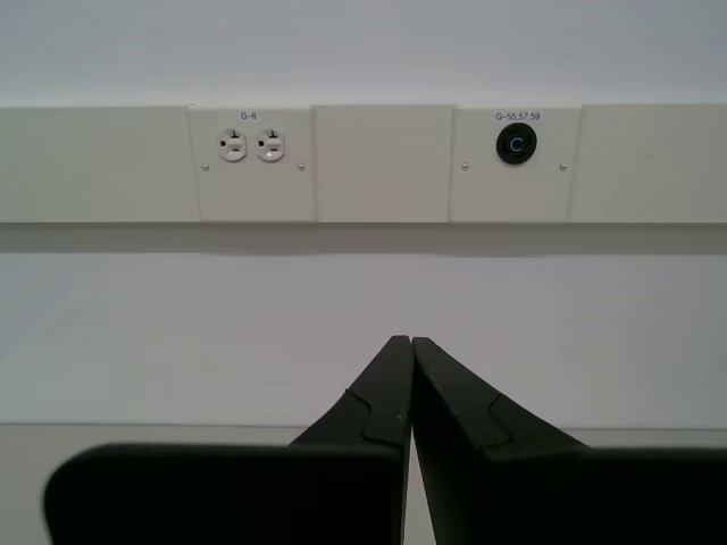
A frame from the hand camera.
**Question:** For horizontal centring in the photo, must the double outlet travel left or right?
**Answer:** Right.

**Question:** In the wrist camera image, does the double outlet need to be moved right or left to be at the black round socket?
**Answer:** Right.

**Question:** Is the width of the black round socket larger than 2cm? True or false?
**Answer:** True.

